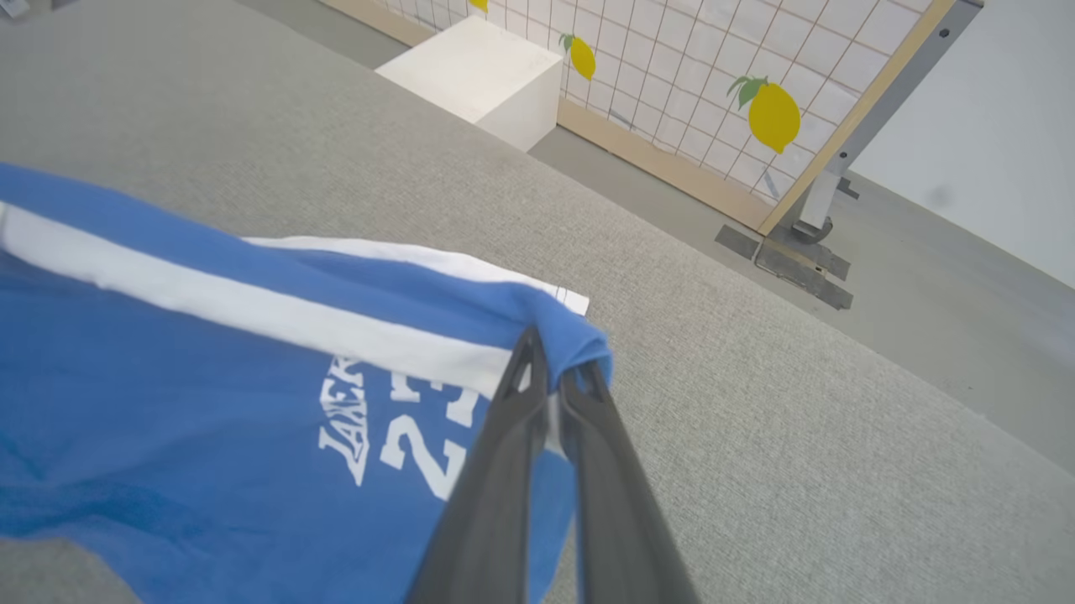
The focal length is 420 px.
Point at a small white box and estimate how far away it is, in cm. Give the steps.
Pixel: (475, 70)
Opposite edges: (424, 41), (556, 111)
Size in the image = √((556 - 424)² + (111 - 41)²) = 149 px
Actual size ≈ 27.3 cm
Distance = focal length · actual size / size in the image = 420 · 27.3 / 149 = 77.0 cm
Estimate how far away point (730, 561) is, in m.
0.178
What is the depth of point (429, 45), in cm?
75.6
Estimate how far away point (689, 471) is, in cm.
19.7
